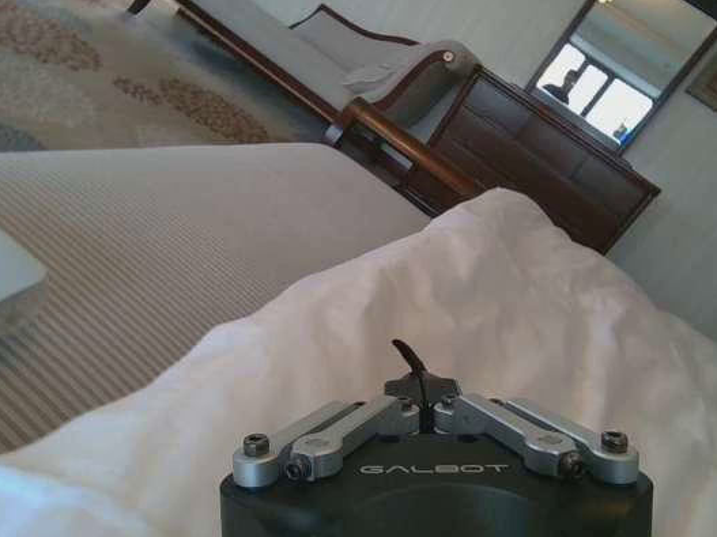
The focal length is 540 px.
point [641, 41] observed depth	2918 mm
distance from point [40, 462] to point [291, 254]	661 mm
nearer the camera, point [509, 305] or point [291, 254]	Point [509, 305]
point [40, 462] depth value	213 mm
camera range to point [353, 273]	466 mm
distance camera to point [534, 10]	3112 mm
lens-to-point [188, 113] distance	2473 mm
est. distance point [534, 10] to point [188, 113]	2094 mm
